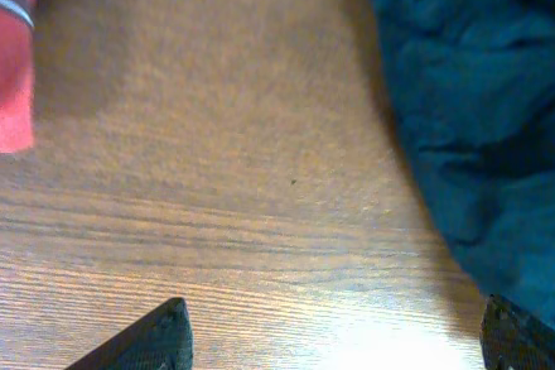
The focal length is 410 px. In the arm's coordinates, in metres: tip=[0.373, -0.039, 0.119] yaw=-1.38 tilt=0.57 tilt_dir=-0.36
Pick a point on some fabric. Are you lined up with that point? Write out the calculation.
Fabric: pixel (519, 25)
Going straight down, the gripper lands at: (257, 240)
Offset right in the picture ~ 0.121 m
Offset up in the picture ~ 0.113 m
Picture right, in the arm's axes = (cos(yaw), sin(yaw)) = (cos(-1.38), sin(-1.38)) = (0.190, -0.982)
Picture up, in the arm's axes = (-sin(yaw), cos(yaw)) = (0.982, 0.190)
Move = offset right * picture right + offset up * picture up = 0.121 * (0.190, -0.982) + 0.113 * (0.982, 0.190) = (0.134, -0.097) m
Target = tip + move = (0.373, -0.039) + (0.134, -0.097) = (0.507, -0.136) m
Distance to move = sqrt(0.134**2 + (-0.097)**2) = 0.165 m
Lined up (within 0.02 m)? 0.165 >= 0.02, so no
